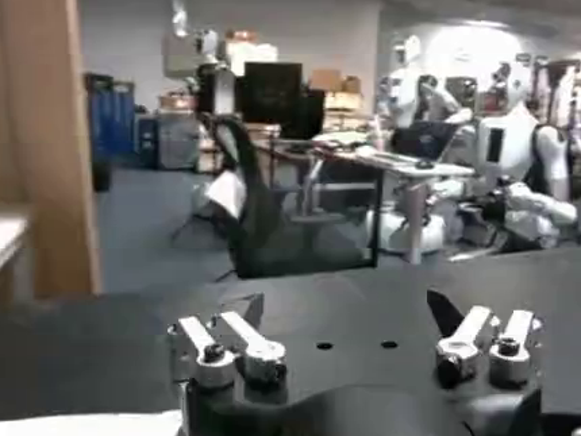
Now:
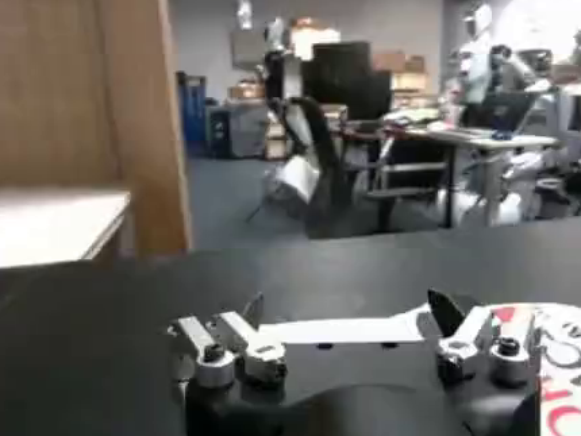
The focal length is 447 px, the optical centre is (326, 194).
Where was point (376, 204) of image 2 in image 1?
[302, 228]
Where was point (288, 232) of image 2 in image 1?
[215, 251]
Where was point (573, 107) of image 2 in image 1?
[490, 139]
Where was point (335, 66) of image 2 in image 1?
[266, 86]
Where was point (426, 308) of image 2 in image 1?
hidden
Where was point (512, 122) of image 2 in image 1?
[436, 149]
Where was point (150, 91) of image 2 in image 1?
[56, 108]
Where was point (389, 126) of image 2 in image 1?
[319, 147]
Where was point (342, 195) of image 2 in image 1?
[268, 217]
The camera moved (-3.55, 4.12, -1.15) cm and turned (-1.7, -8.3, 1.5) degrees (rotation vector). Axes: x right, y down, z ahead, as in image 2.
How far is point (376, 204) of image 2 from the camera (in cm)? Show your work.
Match in image 1: (302, 228)
Lens distortion: small
Without the rotation = (302, 228) rotated by (1.7, 8.3, -1.5) degrees = (368, 215)
Parallax in y = 215 − 204 = 11 px
Pixels from centre = 215 − 194 = 21 px
Depth = (focal length × move down − pixels from centre × move ahead) / parallax = (447 × 4.12 − 21 × (-1.15)) / 11 = (1841.64 − (-24.15)) / 11 = 1865.79 / 11 = 169.6 cm
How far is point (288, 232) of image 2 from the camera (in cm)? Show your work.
Match in image 1: (215, 251)
Lens distortion: small
Without the rotation = (215, 251) rotated by (1.7, 8.3, -1.5) degrees = (283, 238)
Parallax in y = 238 − 232 = 6 px, too small to triangulate
Estimated depth ≈ 329.7 cm
